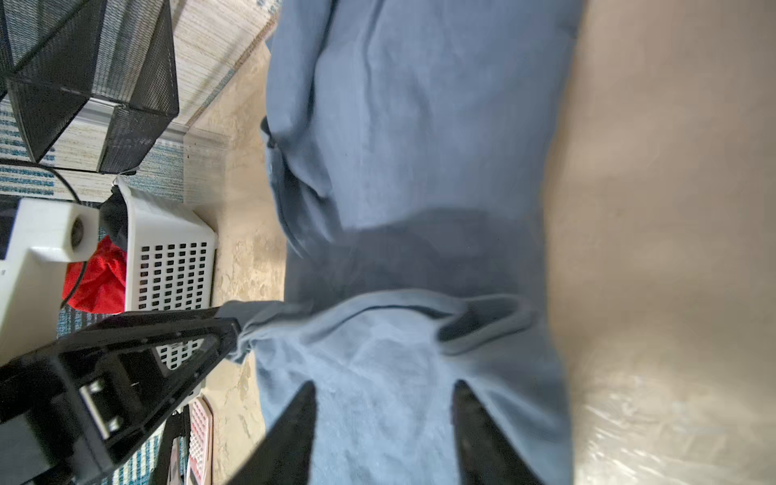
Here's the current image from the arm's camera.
How far is the cloth at (x=419, y=125) laterally from where the fingertips are?
About 2.1 cm to the right, I think.

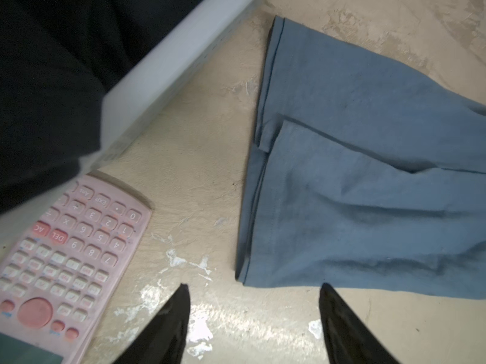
How far is the pink calculator at (x=59, y=267) laterally from where the fingertips are?
About 14.3 cm to the left, I think.

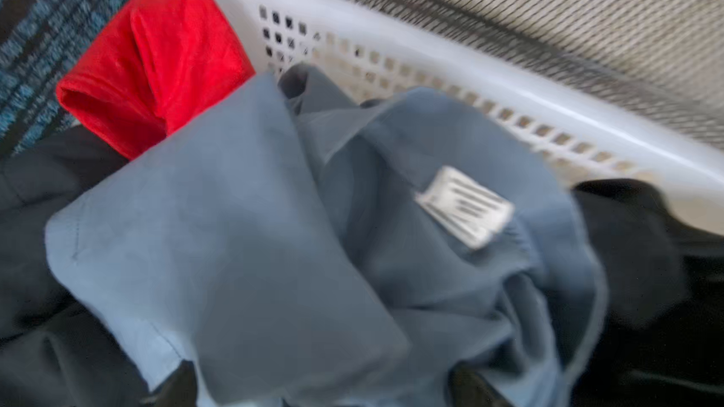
How far is the white perforated basket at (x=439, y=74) laterally from where the fingertips are?
About 6.7 cm to the right, I think.

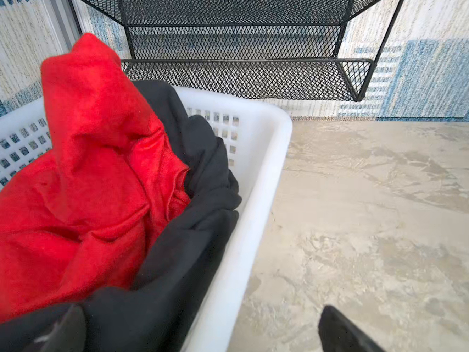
How far is the white basket at (x=257, y=194) laterally from where the fingertips are?
About 3.5 cm to the right, I think.

